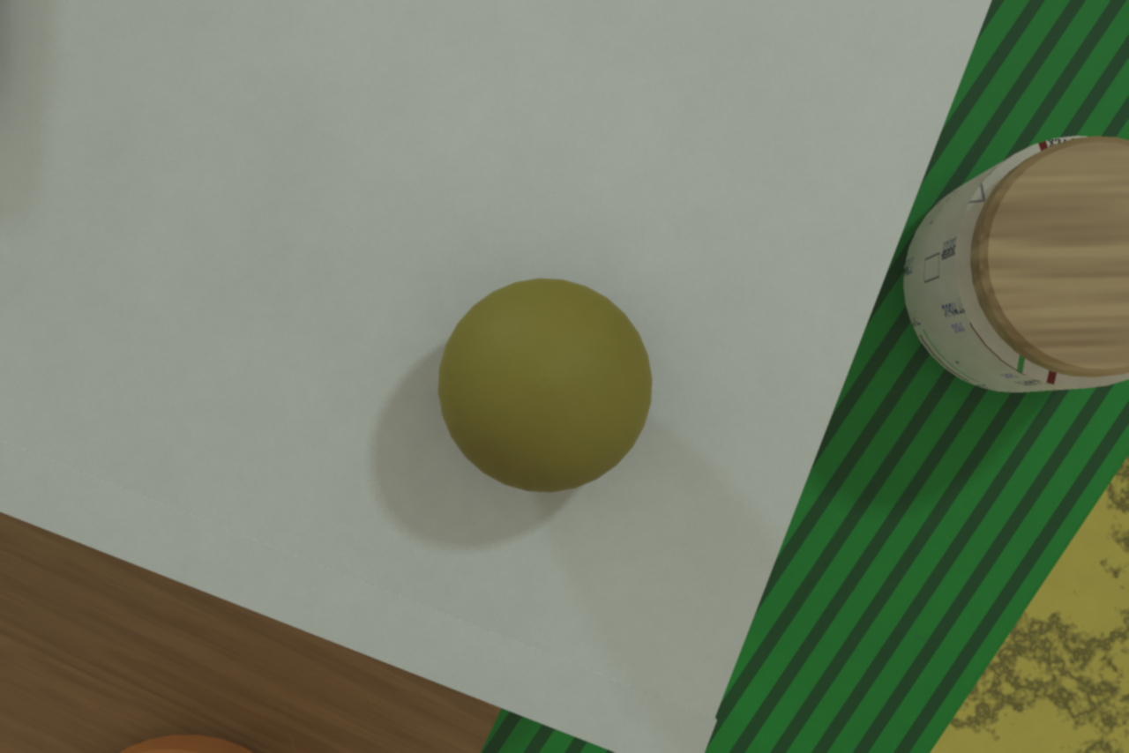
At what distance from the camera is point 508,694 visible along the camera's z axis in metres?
0.35

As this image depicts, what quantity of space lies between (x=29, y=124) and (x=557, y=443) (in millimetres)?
127

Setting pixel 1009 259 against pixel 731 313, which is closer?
pixel 731 313

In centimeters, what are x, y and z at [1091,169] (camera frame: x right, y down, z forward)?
(14.9, -5.8, 50.3)

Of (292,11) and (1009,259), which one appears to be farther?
(1009,259)

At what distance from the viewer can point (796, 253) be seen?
353mm

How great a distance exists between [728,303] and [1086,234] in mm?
191

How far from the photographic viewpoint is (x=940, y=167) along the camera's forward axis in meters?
0.61

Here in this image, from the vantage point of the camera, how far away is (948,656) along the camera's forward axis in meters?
0.60

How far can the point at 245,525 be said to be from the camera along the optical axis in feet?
1.15

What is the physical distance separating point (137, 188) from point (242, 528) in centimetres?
7.1

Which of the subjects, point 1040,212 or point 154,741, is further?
point 154,741

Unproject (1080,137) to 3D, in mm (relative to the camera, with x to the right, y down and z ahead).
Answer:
(146, -68, 505)

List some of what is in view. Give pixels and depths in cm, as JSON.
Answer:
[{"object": "ball", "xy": [545, 385], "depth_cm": 31.2}]

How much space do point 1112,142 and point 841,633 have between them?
0.19m

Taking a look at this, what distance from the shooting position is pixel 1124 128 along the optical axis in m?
0.61

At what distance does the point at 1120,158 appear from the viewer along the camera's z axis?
19.81 inches

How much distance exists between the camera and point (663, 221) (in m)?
0.35
